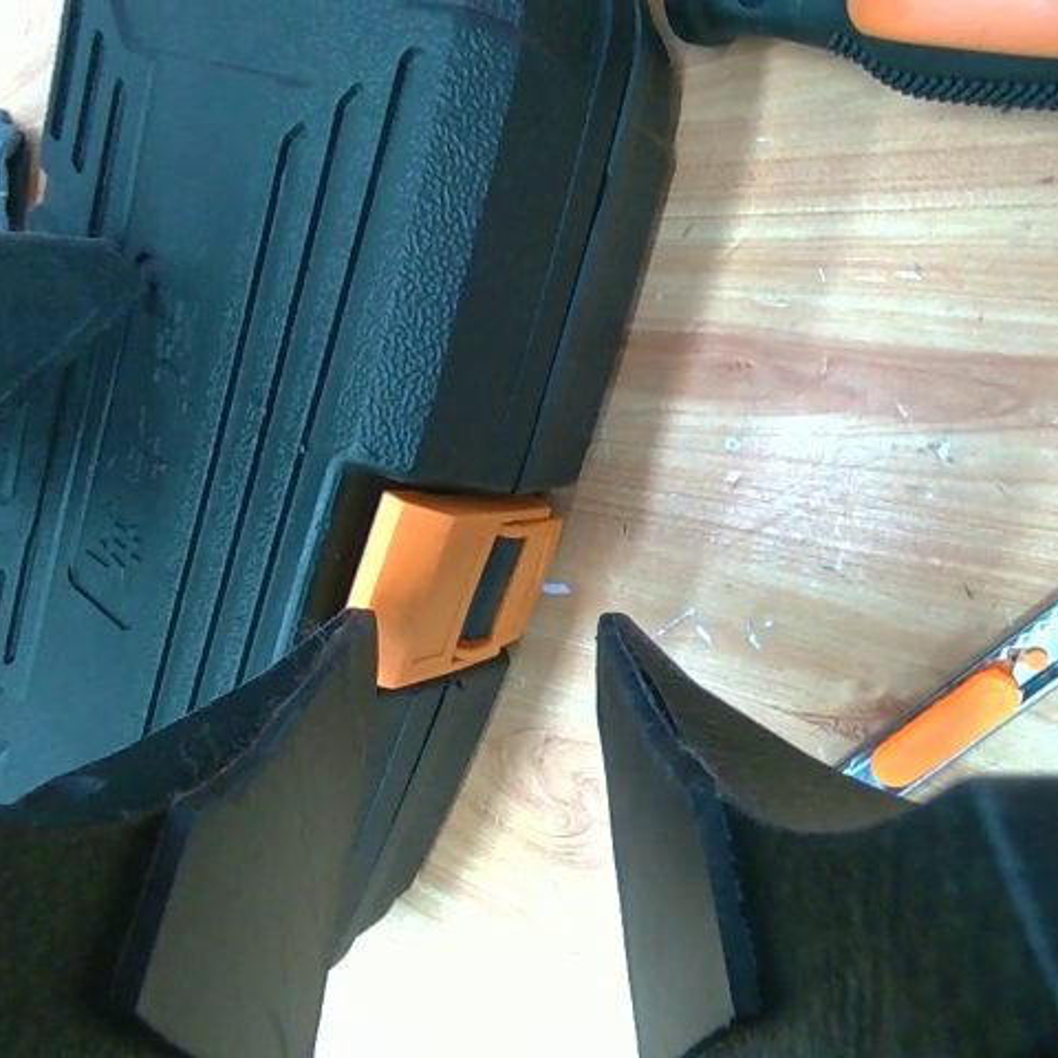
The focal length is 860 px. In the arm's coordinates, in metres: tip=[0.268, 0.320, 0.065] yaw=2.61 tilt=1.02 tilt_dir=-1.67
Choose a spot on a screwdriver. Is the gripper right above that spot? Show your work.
Screwdriver: pixel (990, 54)
Spot straight below the gripper: (623, 613)
Error right in the picture: about 0.077 m
Error up in the picture: about 0.088 m
Picture right, in the arm's axes = (cos(yaw), sin(yaw)) = (cos(2.61), sin(2.61)) = (-0.862, 0.507)
Picture up, in the arm's axes = (-sin(yaw), cos(yaw)) = (-0.507, -0.862)
Move = error right * picture right + error up * picture up = 0.077 * (-0.862, 0.507) + 0.088 * (-0.507, -0.862) = (-0.111, -0.037) m
Target = tip + move = (0.268, 0.320) + (-0.111, -0.037) = (0.157, 0.283) m
Length of the move = sqrt((-0.111)^2 + (-0.037)^2) = 0.117 m
Lined up (within 0.02 m)? 0.117 >= 0.02, so no
